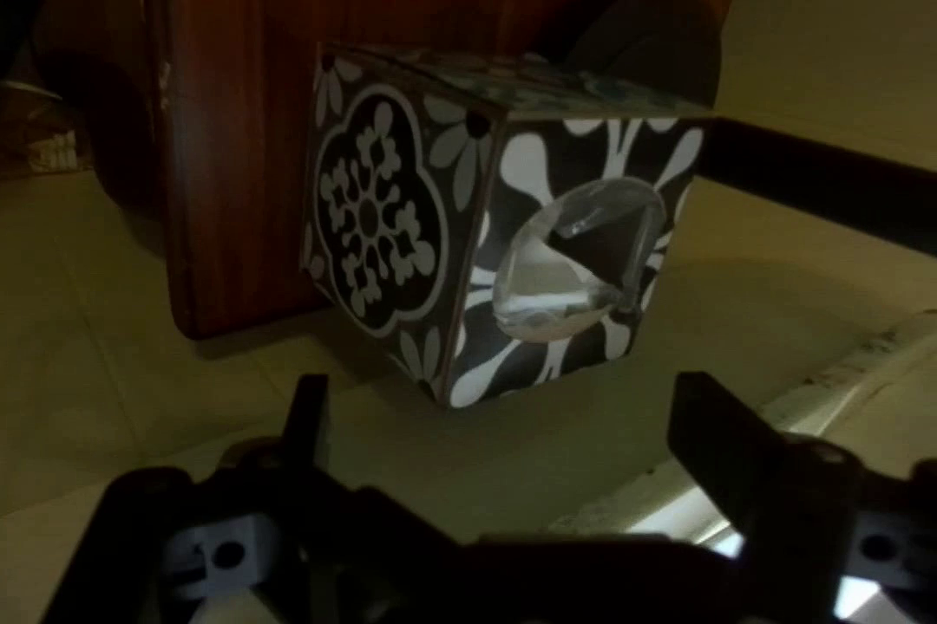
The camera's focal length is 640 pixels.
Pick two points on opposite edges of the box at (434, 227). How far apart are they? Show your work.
Actual size ≈ 16.3 cm
Edges: (306, 217), (667, 247)
Size in pixels = √((667 - 306)² + (247 - 217)²) = 362 px
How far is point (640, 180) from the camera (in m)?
0.237
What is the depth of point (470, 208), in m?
0.209
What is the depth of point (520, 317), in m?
0.237
